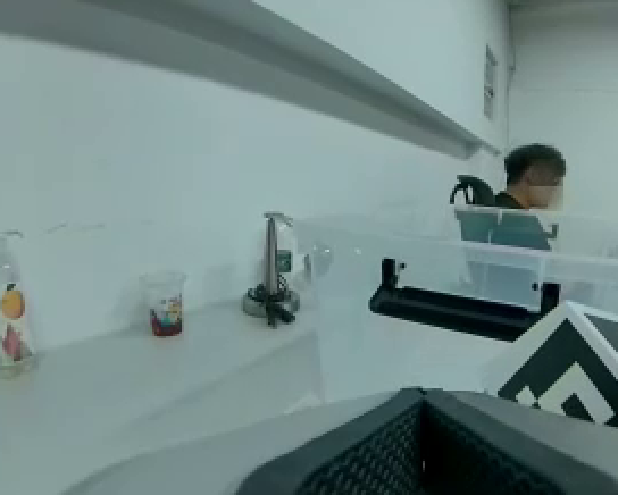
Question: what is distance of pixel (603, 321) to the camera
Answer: approx. 10.6 cm

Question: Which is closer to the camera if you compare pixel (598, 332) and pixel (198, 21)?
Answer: pixel (598, 332)

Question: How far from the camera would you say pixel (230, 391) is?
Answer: approx. 57.5 cm

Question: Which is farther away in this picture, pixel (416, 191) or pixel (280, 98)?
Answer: pixel (416, 191)

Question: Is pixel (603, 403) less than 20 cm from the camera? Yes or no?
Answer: yes

